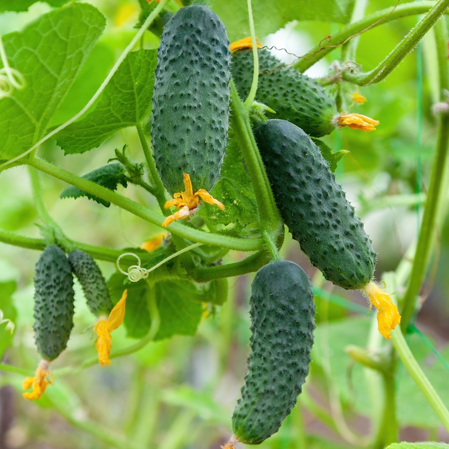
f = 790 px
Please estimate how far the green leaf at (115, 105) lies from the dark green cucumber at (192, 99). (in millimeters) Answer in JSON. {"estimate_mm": 79}
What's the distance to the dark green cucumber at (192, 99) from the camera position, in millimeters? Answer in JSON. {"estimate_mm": 382}
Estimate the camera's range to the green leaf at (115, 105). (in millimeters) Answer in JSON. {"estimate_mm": 446}
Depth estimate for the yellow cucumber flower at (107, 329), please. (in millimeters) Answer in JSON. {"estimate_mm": 437}
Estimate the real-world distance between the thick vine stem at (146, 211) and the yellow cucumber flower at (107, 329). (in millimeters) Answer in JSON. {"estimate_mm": 69}
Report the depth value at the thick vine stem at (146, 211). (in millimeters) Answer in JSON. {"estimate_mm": 437}
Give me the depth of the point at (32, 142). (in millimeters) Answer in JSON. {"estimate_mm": 433}
